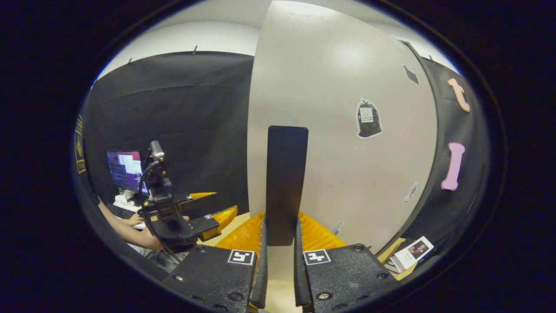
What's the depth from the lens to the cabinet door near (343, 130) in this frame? Roughly 141 millimeters from the viewpoint.
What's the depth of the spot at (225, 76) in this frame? Roughly 870 millimeters from the viewpoint.
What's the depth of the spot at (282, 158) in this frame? Roughly 116 millimeters from the viewpoint.
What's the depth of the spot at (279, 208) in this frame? Roughly 126 millimeters from the viewpoint.
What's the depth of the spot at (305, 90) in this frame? Roughly 143 millimeters from the viewpoint.
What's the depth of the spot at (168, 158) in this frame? Roughly 878 millimeters from the viewpoint.
